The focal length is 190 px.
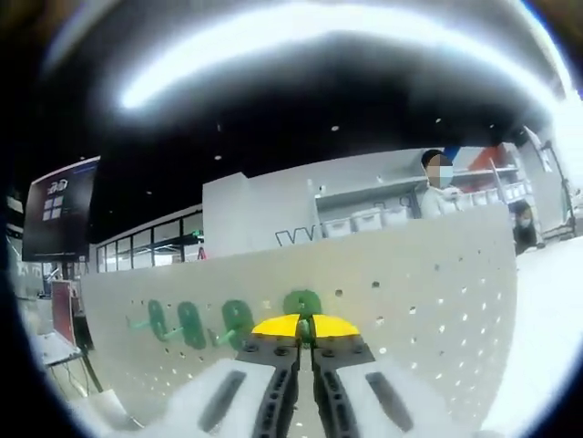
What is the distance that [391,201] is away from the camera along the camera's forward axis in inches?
102.97

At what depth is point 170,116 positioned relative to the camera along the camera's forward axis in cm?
150.2

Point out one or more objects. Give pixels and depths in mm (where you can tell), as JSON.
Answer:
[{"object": "pegboard", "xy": [410, 301], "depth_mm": 116}, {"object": "dark screen", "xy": [59, 210]}]

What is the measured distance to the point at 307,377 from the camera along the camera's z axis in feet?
0.35

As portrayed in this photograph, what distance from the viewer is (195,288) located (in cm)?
13.7

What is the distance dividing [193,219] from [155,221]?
1328 millimetres

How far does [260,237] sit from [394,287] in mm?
2704

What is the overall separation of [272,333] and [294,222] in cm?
264.9

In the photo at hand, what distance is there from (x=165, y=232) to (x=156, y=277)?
469.9 centimetres

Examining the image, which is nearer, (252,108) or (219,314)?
(219,314)

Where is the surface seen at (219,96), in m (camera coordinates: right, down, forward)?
(-0.847, -1.293, 1.498)

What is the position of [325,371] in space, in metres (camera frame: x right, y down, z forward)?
(0.009, 0.059, 0.060)

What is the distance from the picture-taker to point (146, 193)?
103.98 inches

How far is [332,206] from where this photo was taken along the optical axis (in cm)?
245.2

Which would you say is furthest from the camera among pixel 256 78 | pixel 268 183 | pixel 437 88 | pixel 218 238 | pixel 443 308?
pixel 268 183

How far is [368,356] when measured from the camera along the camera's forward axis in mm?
67

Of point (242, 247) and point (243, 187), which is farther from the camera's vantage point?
point (243, 187)

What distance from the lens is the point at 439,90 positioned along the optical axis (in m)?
1.56
